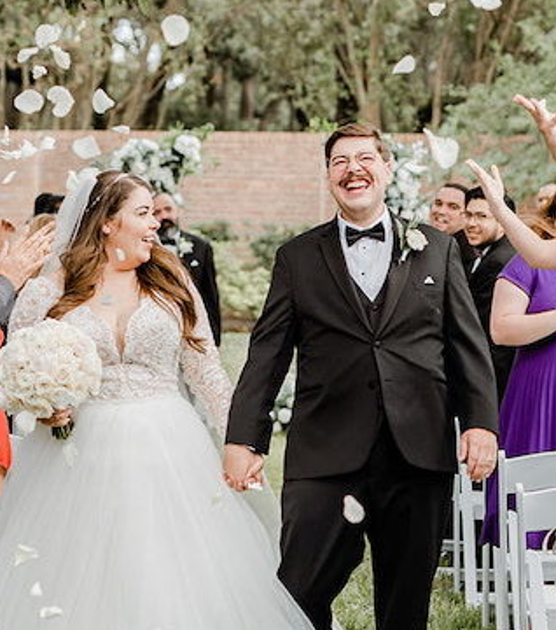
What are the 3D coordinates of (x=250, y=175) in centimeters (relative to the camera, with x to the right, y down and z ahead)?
(-39, -198, 1959)

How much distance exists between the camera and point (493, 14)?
21.2 meters

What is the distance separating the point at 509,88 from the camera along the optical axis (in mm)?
16817

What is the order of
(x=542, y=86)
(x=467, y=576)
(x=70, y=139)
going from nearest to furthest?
(x=467, y=576) → (x=542, y=86) → (x=70, y=139)

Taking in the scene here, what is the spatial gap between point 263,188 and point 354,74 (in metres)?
2.95

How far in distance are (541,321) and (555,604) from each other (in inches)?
58.6

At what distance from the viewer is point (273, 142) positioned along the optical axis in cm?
1945

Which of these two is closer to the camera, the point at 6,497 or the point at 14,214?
the point at 6,497

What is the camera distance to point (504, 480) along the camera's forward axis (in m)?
5.06

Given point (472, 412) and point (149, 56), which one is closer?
point (472, 412)

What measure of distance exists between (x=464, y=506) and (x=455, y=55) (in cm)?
1692

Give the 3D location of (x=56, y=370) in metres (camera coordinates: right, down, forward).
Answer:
(-0.69, 0.17, 4.33)

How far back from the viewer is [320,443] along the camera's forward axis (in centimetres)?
439

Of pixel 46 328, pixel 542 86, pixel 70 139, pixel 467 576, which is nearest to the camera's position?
pixel 46 328

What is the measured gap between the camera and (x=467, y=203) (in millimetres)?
7018

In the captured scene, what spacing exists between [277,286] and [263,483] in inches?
34.0

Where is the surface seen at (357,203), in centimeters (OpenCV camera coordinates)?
(26, -36, 446)

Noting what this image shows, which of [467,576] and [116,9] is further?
[116,9]

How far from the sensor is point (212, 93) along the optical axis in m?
25.7

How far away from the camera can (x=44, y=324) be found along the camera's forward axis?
4455mm

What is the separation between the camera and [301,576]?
14.8 feet

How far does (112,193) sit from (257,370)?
2.69 ft

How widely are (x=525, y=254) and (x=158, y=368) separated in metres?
1.28
